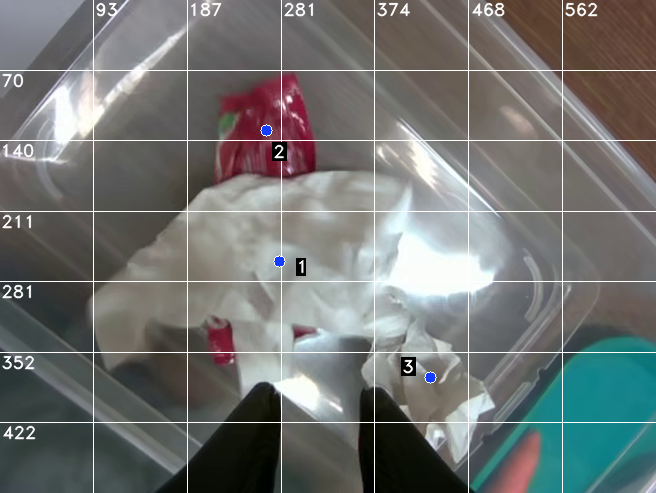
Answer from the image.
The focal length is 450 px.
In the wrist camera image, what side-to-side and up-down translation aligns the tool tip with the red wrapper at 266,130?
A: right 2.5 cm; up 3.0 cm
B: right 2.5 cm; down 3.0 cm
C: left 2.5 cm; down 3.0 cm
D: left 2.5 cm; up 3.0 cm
D
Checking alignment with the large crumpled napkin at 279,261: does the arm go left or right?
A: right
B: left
B
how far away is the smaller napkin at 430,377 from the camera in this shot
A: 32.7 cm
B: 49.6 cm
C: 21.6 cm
C
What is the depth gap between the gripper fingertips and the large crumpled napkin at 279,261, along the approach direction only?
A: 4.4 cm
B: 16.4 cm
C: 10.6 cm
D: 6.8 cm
C
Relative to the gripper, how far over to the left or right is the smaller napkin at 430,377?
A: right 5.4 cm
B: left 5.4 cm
A
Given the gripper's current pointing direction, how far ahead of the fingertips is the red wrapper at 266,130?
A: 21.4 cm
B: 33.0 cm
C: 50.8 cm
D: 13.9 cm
D
